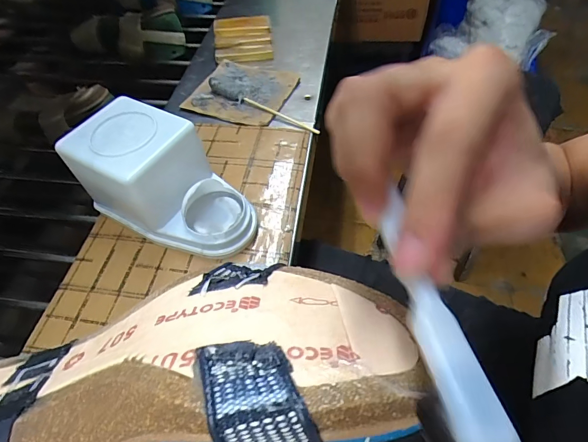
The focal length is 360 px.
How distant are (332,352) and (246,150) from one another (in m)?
0.385

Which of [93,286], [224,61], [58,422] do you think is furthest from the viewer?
[224,61]

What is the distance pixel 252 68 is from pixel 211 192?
0.310 meters

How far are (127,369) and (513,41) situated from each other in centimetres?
170.6

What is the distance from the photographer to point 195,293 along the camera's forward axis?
0.562ft

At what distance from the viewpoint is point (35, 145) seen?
584 mm

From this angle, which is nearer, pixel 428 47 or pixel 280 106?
pixel 280 106

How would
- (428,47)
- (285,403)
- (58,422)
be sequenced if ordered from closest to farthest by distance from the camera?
(285,403)
(58,422)
(428,47)

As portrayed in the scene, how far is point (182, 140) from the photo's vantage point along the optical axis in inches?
14.15

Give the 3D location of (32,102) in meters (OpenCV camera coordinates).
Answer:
(-0.407, -0.184, 0.563)

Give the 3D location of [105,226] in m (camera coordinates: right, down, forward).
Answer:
(-0.219, 0.006, 0.419)

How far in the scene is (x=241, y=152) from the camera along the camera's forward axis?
47.9cm

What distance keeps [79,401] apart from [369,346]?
0.117 m

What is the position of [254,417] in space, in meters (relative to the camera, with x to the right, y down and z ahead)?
(-0.012, 0.059, 0.109)

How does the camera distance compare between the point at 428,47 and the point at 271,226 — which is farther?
the point at 428,47

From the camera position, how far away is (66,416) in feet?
0.474

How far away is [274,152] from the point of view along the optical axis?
18.94 inches

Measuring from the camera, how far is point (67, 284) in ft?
1.243

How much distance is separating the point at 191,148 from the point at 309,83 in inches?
11.16

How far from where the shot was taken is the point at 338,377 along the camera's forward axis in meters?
0.119

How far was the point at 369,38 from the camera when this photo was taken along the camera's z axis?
1.320 m

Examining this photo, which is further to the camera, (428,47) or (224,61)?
(428,47)

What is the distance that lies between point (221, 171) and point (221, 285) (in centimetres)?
31.6
